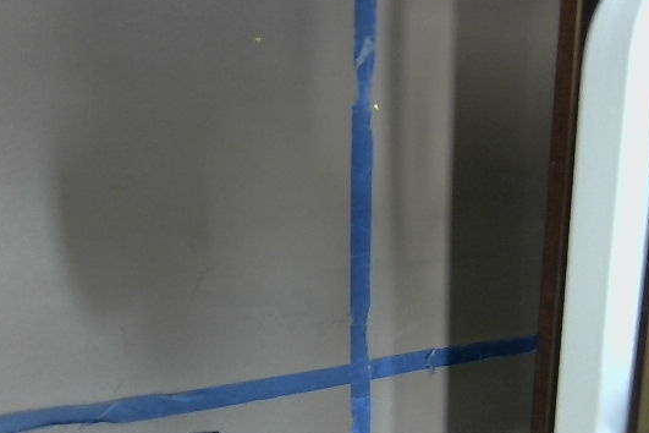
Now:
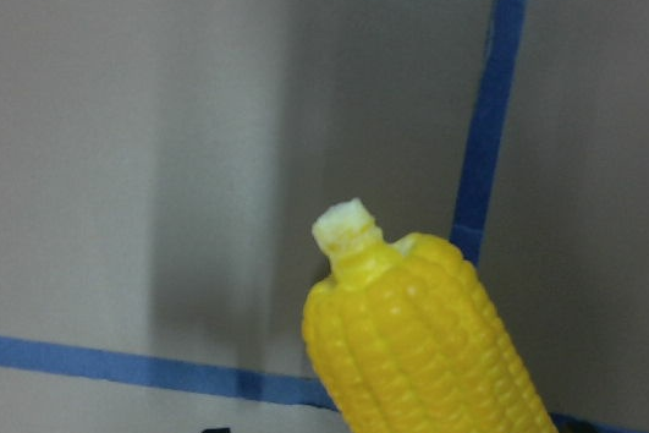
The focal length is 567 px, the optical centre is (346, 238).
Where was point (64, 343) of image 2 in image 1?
out of view
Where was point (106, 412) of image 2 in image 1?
out of view
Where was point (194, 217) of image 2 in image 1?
out of view
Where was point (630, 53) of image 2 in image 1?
out of view
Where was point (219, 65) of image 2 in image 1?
out of view
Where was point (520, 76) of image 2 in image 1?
out of view
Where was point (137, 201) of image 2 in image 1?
out of view
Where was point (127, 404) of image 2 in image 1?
out of view
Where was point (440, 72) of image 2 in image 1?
out of view
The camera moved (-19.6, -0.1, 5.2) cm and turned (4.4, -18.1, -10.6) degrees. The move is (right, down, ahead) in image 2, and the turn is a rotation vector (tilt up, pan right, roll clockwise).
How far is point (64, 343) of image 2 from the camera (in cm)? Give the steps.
Match in image 1: out of view, so can't triangulate
Depth by eye ≈ 18.2 cm
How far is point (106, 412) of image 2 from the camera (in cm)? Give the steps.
Match in image 1: out of view, so can't triangulate
Depth by eye ≈ 18.5 cm
